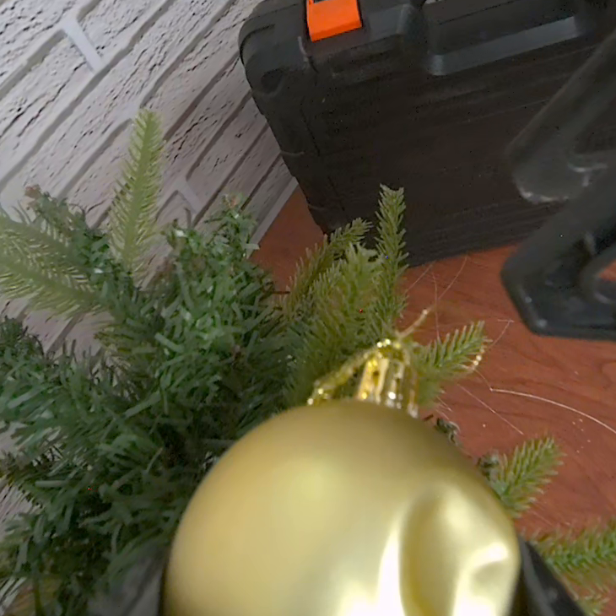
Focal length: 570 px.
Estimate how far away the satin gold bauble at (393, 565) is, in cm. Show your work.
Physical span: about 4.9 cm
Endpoints: (168, 565), (518, 565)
Span in pixels = 518 - 168 = 350 px
Depth = focal length * physical span / span in pixels = 570 * 4.9 / 350 = 8.0 cm
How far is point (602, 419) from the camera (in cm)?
46.3
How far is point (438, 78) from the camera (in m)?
0.440
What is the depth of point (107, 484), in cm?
16.6
